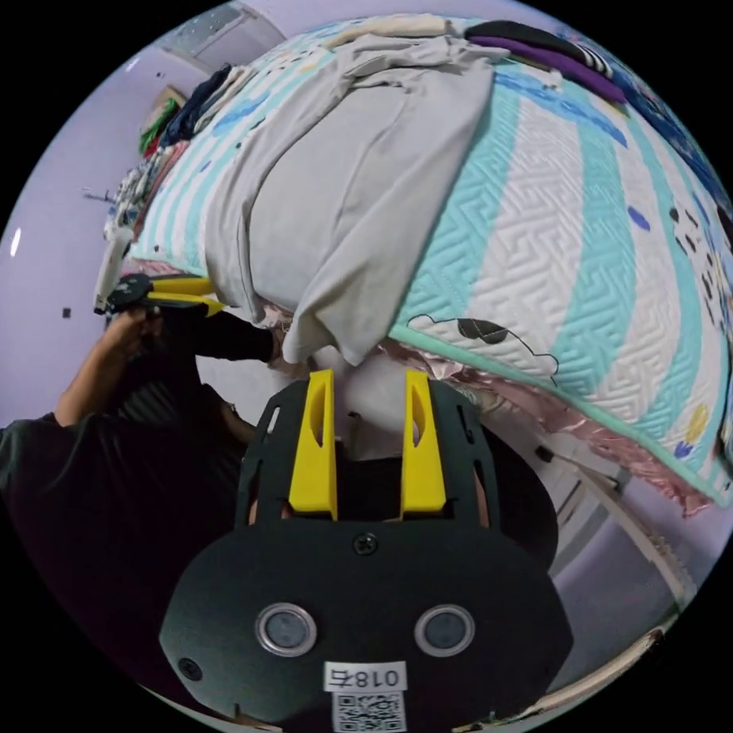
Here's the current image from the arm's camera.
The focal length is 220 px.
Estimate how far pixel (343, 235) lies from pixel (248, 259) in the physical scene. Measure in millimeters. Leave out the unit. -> 169
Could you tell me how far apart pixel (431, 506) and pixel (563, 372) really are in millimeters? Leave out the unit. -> 192
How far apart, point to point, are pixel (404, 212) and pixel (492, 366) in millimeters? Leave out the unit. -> 167
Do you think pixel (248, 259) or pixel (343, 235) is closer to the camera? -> pixel (343, 235)
